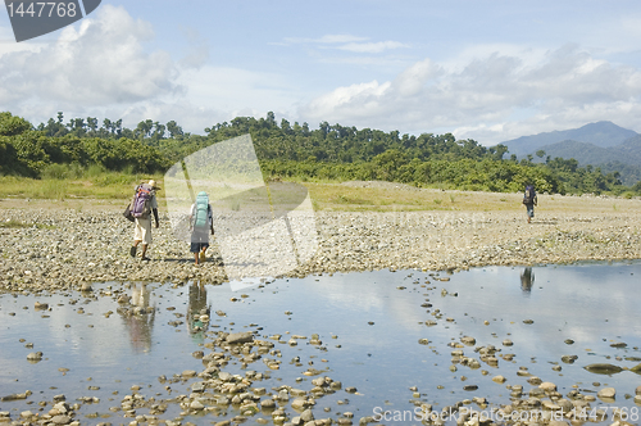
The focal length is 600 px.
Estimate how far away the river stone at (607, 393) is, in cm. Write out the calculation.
Edge pixels: (597, 392), (615, 393)
Real span ≈ 22.8 cm
Apparent span = sqrt((615 - 597)^2 + (393 - 392)^2) = 18 px
Depth = focal length * real span / apparent span = 600 * 22.8 / 18 = 760.0 cm
